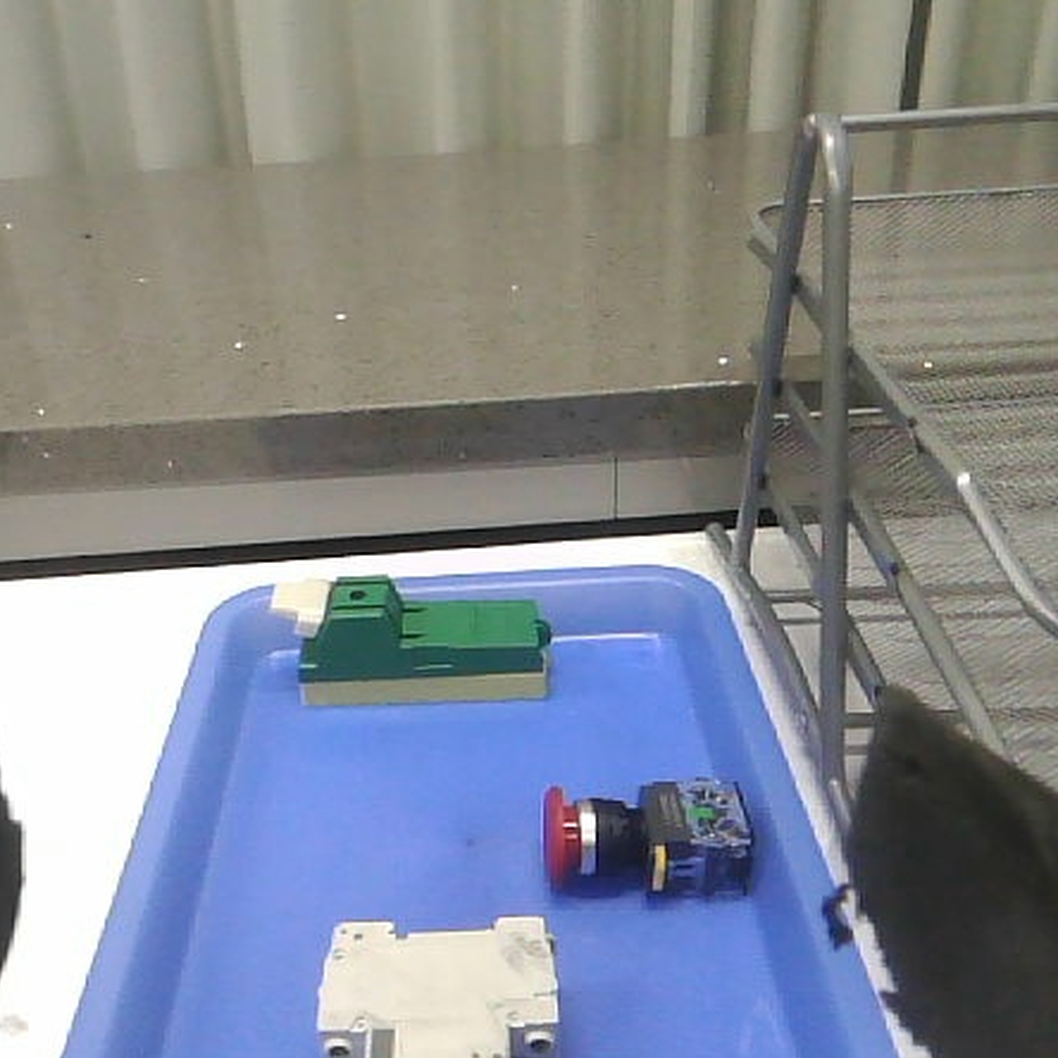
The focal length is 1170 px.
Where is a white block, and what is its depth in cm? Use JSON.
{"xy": [437, 1013], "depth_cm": 36.6}
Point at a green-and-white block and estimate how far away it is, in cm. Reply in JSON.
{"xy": [422, 649], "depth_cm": 54.3}
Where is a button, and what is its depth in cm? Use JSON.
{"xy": [649, 837], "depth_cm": 43.5}
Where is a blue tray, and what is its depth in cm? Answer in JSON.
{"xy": [282, 882], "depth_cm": 46.3}
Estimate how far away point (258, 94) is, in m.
1.168
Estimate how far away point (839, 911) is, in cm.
39.8
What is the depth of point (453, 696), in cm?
55.2
